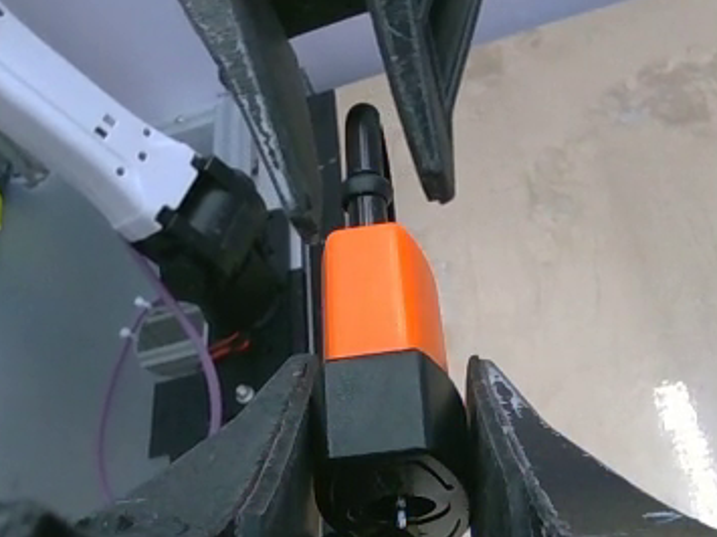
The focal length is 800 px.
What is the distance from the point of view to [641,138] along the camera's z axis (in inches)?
25.31

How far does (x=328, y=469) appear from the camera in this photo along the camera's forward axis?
0.091m

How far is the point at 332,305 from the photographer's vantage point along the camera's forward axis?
0.123 metres

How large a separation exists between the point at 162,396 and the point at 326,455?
568mm

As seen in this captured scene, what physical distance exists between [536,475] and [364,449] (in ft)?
0.070

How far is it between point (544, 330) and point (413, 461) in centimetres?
48.0

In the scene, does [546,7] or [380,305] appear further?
[546,7]

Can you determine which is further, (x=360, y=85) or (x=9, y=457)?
(x=360, y=85)

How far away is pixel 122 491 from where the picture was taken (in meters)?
0.597

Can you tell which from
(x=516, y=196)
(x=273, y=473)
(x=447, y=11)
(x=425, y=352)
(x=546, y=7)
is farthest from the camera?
(x=546, y=7)

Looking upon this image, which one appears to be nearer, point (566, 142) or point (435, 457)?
point (435, 457)

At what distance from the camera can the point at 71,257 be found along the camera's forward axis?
0.780m

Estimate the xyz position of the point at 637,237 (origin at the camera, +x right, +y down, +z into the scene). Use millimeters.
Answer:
(210, -24, 588)

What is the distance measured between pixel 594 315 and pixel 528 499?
1.650 feet

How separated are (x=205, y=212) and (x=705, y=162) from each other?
38.3 centimetres

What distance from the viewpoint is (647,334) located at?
538 millimetres

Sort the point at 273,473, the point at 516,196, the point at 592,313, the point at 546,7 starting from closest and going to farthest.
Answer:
the point at 273,473 < the point at 592,313 < the point at 516,196 < the point at 546,7

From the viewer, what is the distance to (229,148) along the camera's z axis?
79.7 centimetres

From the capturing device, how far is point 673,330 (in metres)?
0.534

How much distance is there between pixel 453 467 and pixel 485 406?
0.086ft

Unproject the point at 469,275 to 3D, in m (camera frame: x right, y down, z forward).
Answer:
(0.087, 0.006, 0.618)

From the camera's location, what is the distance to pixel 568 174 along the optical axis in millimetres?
646

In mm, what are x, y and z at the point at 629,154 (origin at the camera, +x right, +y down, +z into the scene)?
(221, -93, 638)
